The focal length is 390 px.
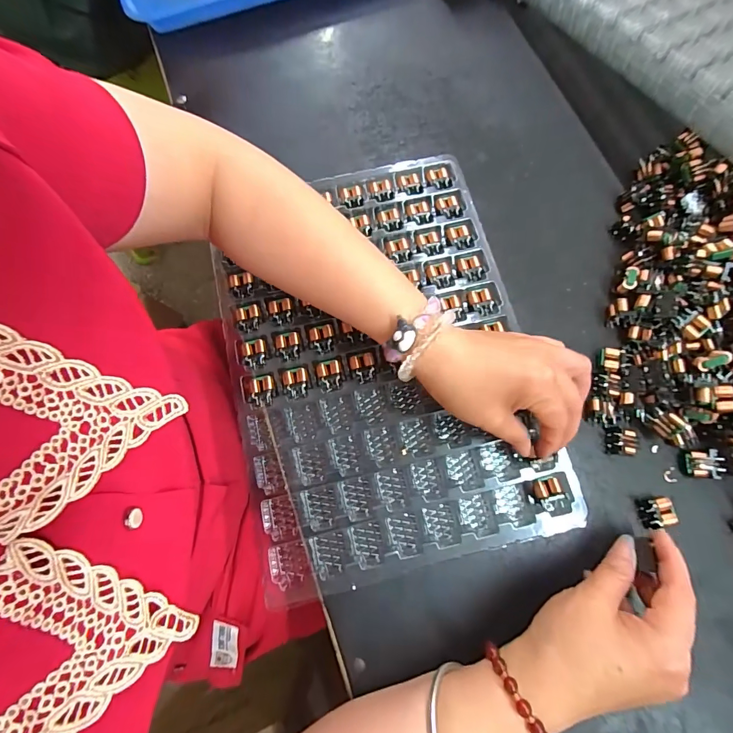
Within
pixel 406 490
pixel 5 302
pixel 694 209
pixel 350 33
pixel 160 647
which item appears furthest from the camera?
pixel 350 33

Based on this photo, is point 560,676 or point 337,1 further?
point 337,1

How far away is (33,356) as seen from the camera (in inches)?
6.88

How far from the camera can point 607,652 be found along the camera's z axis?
0.701ft

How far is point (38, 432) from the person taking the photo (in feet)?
0.572

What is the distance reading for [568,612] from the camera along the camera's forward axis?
0.235 metres

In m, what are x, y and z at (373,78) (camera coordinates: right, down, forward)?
(0.008, -0.307, 0.410)

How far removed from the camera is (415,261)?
0.337 meters

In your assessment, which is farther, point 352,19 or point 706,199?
point 352,19

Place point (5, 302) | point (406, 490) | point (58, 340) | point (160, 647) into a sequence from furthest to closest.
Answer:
point (406, 490)
point (160, 647)
point (58, 340)
point (5, 302)

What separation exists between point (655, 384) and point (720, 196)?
0.617 feet

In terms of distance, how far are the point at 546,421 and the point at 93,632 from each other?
274 millimetres

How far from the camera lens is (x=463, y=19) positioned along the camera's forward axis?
43.0 centimetres

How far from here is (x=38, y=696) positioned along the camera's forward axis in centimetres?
16.4

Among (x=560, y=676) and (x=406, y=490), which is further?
(x=406, y=490)

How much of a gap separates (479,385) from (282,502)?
17.2 cm

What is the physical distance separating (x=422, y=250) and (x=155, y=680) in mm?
352

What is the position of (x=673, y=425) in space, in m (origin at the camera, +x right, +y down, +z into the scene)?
(0.233, 0.044, 0.293)

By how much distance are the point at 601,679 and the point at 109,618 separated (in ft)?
0.861

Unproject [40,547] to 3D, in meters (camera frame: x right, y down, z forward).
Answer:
(-0.151, 0.084, 0.178)

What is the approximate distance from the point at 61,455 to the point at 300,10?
0.525 m

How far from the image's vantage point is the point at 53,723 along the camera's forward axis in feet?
0.538

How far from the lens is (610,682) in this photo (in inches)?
8.23
